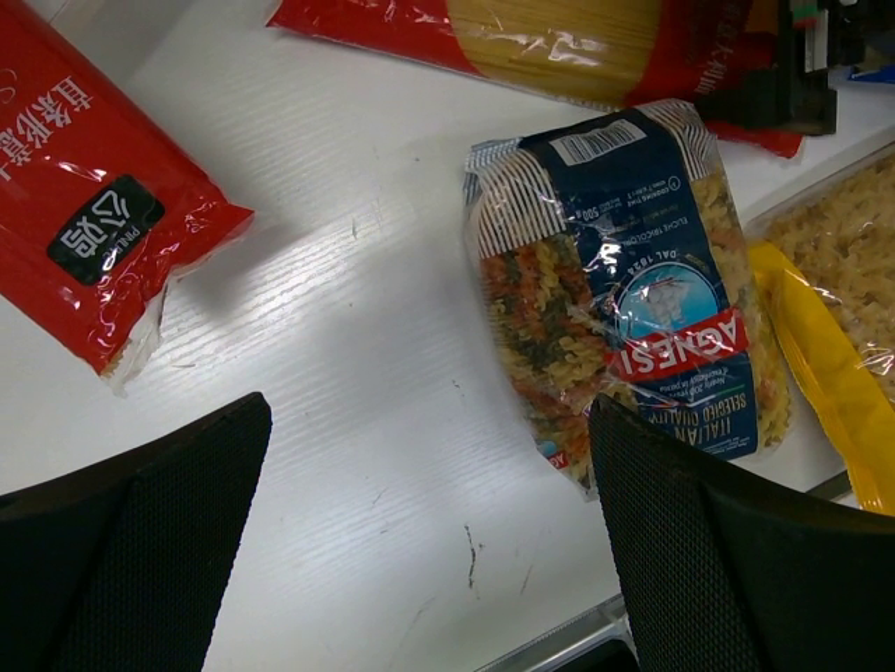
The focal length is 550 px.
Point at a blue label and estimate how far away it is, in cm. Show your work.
Position in the image: (676, 332)
Endpoints: (594, 313), (715, 265)
Span in pixels = √((715 - 594)² + (313 - 265)²) = 130 px
Actual span ≈ 6.2 cm
Distance from the camera = focal length · actual span / span in pixels = 550 · 6.2 / 130 = 26.2 cm
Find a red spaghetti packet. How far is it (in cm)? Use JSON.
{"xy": [106, 209], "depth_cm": 19.1}
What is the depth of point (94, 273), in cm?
19.3
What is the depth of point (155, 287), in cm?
20.3
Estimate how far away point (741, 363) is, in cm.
26.0
